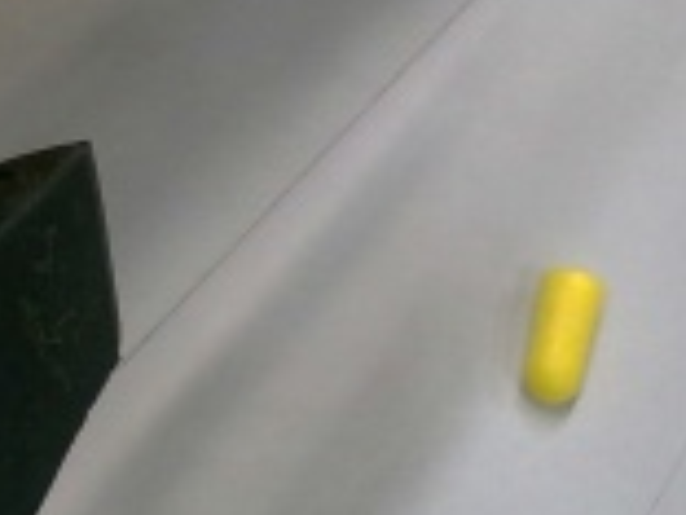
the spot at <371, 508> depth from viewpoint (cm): 16.3
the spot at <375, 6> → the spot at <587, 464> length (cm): 11.2
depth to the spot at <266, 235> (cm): 18.7
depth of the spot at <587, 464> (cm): 16.9
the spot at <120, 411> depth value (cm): 16.8
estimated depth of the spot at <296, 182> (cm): 19.3
